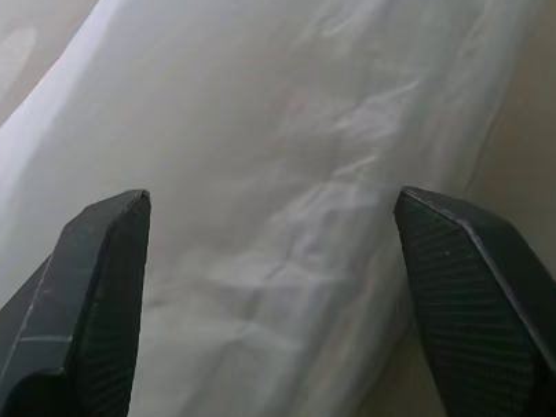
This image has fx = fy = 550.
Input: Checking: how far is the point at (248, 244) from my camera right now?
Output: The camera is 11.0 cm from the point at (248, 244).
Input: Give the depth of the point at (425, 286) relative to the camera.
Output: Depth: 9.2 cm.
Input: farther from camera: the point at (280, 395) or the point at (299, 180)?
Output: The point at (299, 180), it's more distant.
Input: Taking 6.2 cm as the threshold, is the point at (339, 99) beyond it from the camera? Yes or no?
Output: yes
